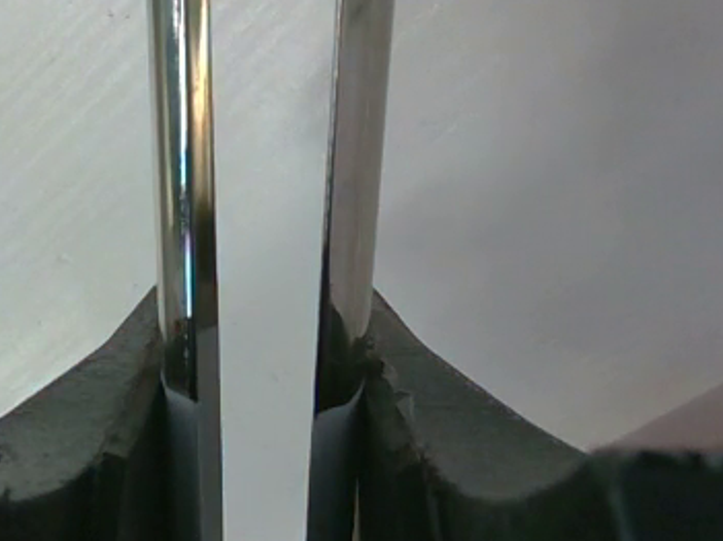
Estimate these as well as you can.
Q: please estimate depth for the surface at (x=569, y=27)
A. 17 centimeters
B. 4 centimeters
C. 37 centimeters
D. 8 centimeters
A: A. 17 centimeters
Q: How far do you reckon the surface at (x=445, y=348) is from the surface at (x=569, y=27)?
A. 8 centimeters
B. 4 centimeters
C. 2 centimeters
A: A. 8 centimeters
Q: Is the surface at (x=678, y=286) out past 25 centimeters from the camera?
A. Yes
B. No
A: B. No
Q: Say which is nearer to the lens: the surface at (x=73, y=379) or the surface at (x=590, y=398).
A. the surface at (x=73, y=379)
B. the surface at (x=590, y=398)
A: A. the surface at (x=73, y=379)
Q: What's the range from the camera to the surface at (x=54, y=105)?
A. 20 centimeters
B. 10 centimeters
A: A. 20 centimeters
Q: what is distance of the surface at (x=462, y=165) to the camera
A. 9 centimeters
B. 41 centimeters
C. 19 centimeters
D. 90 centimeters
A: C. 19 centimeters
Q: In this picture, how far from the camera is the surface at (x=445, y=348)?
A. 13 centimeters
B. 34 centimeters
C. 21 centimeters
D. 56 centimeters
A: C. 21 centimeters
